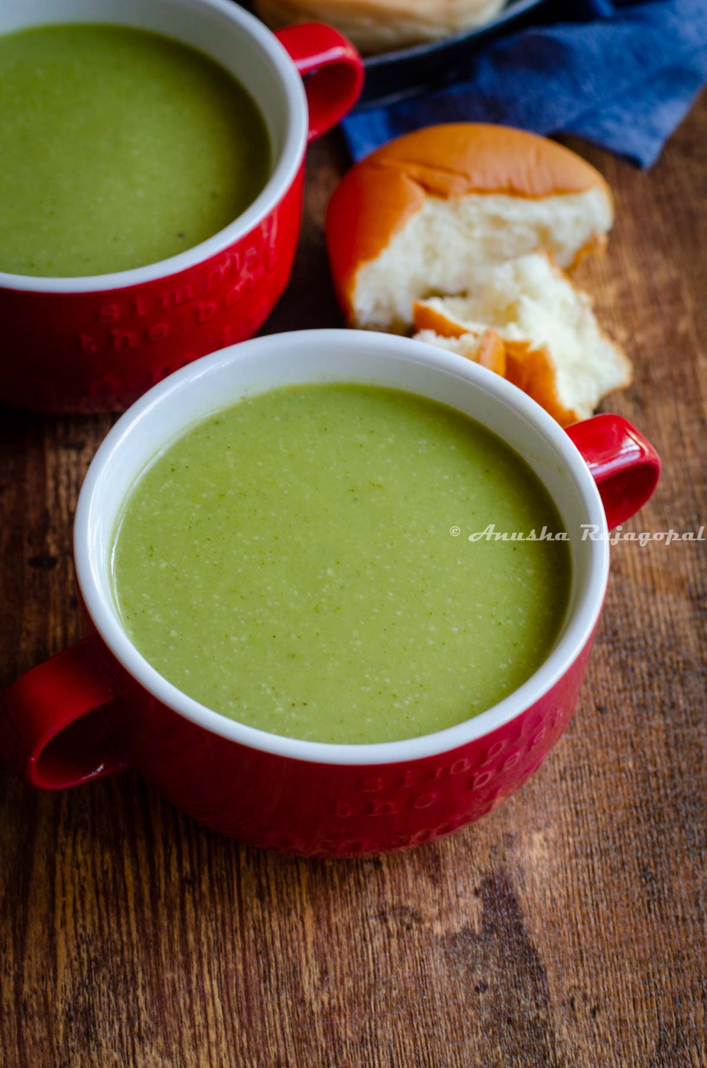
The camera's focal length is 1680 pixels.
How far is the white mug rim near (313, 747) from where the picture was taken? The depth is 32 cm.
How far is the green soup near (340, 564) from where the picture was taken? The depth is 36 cm.
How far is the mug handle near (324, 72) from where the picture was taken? The depth is 45 cm.
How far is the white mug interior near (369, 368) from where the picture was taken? The depth is 38 cm.
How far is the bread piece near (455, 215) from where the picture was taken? The depth is 46 cm.
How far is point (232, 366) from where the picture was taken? The depth is 37 cm.
